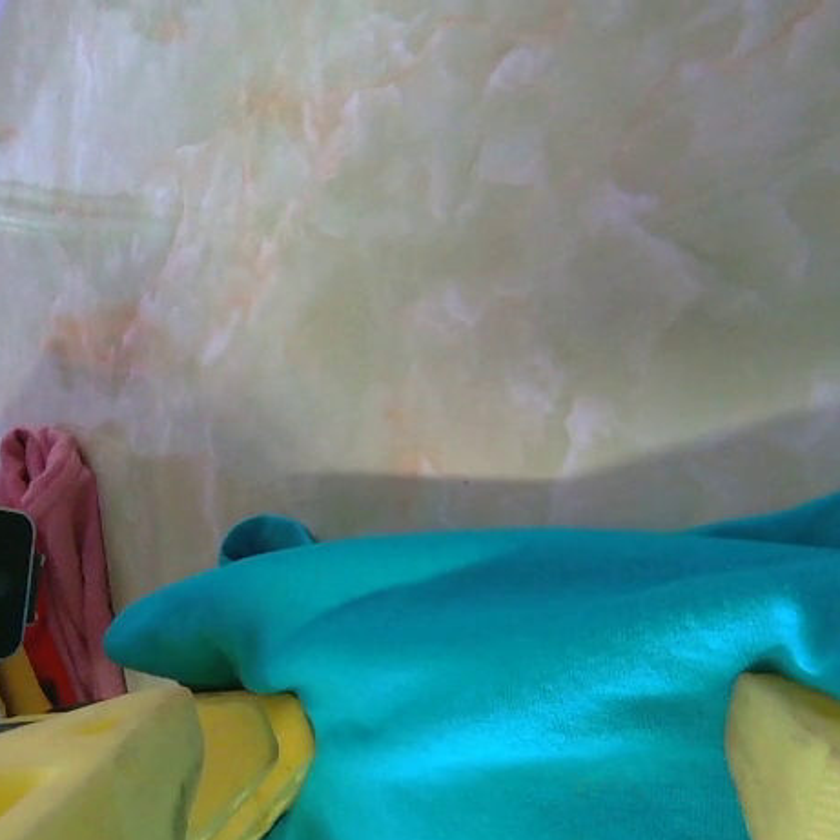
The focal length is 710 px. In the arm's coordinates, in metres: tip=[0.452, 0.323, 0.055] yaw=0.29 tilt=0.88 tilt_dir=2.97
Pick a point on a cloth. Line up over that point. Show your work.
Cloth: pixel (512, 693)
Spot straight below the gripper: (576, 665)
Gap right in the image ≈ -0.012 m
Gap up in the image ≈ -0.009 m
Image right, in the arm's axes = (cos(yaw), sin(yaw)) = (cos(0.29), sin(0.29)) = (0.958, 0.286)
Image up, in the arm's axes = (-sin(yaw), cos(yaw)) = (-0.286, 0.958)
Move = gap right × image right + gap up × image up = -0.012 × (0.958, 0.286) + (-0.009) × (-0.286, 0.958) = (-0.009, -0.012) m
Goal = tip + move = (0.452, 0.323) + (-0.009, -0.012) = (0.443, 0.311) m
Distance to move = √((-0.009)² + (-0.012)²) = 0.015 m
Lined up before the move (within 0.02 m)? 0.015 < 0.02, so yes
